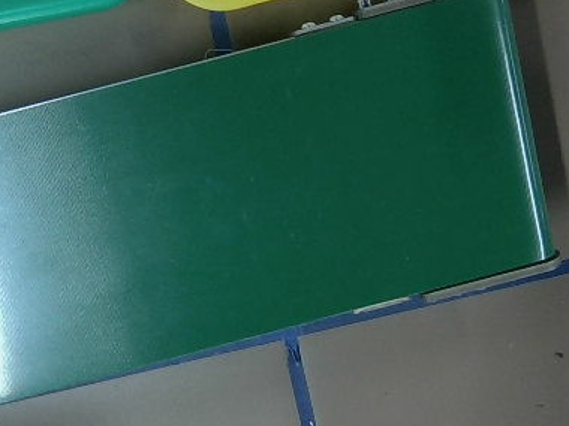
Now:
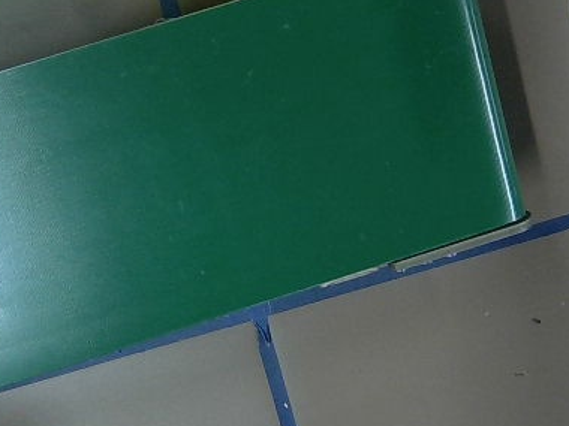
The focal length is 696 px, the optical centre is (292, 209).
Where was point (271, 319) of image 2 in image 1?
[302, 340]
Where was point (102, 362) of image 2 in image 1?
[138, 373]
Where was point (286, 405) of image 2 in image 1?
[312, 424]
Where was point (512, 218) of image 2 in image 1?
[542, 257]
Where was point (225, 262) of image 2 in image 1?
[264, 285]
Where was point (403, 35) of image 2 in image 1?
[445, 77]
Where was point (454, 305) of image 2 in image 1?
[480, 335]
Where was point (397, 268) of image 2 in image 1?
[428, 298]
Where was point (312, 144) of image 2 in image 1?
[352, 177]
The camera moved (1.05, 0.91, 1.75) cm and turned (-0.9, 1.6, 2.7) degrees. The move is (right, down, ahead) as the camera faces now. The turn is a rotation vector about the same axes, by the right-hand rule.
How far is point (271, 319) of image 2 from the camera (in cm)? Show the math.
In image 1: (302, 340)
Lens distortion: small
Corrected for the turn = (302, 340) rotated by (0.9, -1.6, -2.7) degrees = (288, 329)
Parallax in x = 288 − 271 = 17 px
Pixels from centre = 288 − 292 = -4 px
Depth = (focal length × move right − pixels from centre × move ahead) ÷ parallax = (696 × 1.05 − (-4) × 1.75) ÷ 17 = (730.8 − (-7)) ÷ 17 = 737.8 ÷ 17 = 43.4 cm
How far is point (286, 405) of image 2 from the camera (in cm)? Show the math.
In image 1: (312, 424)
Lens distortion: small
Corrected for the turn = (312, 424) rotated by (0.9, -1.6, -2.7) degrees = (302, 411)
Parallax in x = 302 − 286 = 16 px
Pixels from centre = 302 − 292 = 10 px
Depth = (focal length × move right − pixels from centre × move ahead) ÷ parallax = (696 × 1.05 − 10 × 1.75) ÷ 16 = (730.8 − 17.5) ÷ 16 = 713.3 ÷ 16 = 44.6 cm
